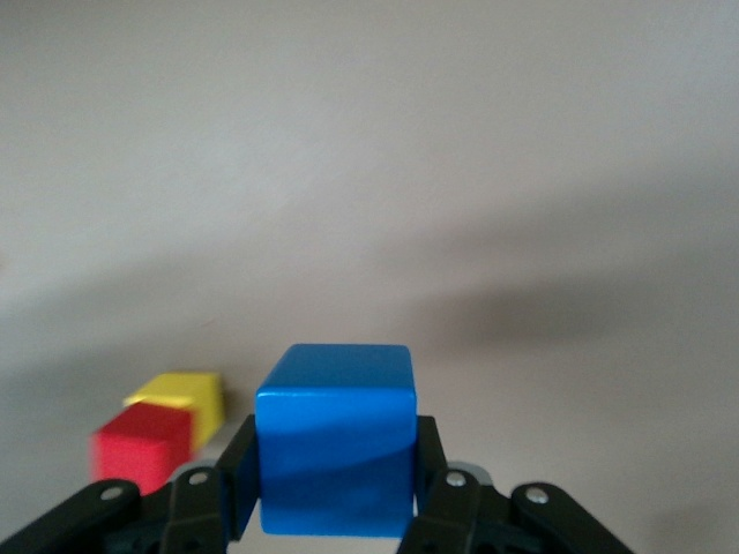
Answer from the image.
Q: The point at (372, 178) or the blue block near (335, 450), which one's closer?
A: The blue block near (335, 450)
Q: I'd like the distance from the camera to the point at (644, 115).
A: 30.7 centimetres
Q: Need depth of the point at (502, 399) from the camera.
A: 35.9 centimetres
